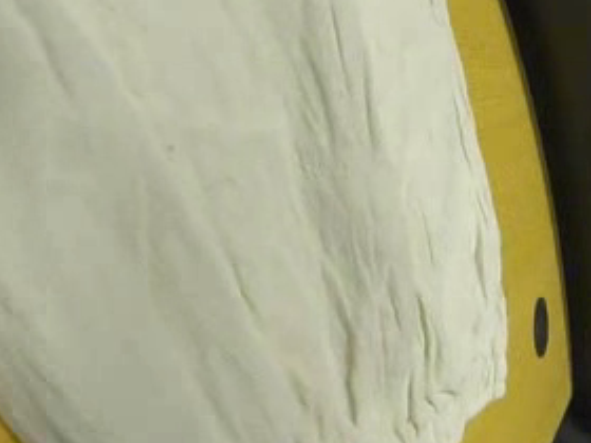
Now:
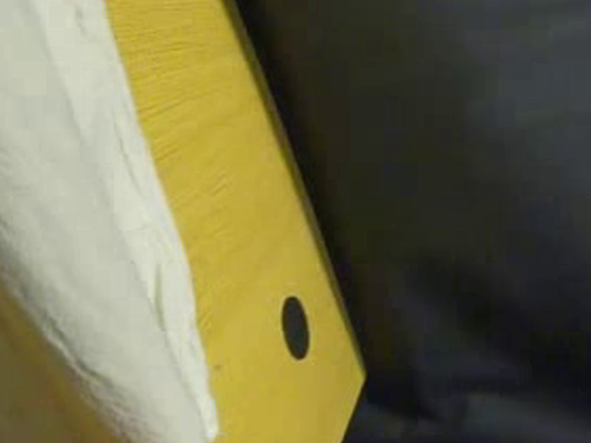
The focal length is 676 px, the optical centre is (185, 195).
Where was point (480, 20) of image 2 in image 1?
out of view
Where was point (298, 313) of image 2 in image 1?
[543, 314]
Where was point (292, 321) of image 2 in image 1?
[539, 320]
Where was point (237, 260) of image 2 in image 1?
[513, 249]
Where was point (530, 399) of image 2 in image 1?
out of view
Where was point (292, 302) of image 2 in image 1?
[541, 302]
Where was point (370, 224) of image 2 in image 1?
out of view
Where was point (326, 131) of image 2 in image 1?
[590, 152]
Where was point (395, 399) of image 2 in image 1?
out of view
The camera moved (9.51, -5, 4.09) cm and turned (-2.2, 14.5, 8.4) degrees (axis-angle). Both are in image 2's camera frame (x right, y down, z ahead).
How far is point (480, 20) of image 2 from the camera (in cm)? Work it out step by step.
Same point in image 1: out of view, so can't triangulate
Depth by eye ≈ 49.5 cm
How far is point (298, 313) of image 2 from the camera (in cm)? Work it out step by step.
Same point in image 1: (543, 314)
Lens distortion: too large to triangulate
Depth by eye ≈ 55.4 cm
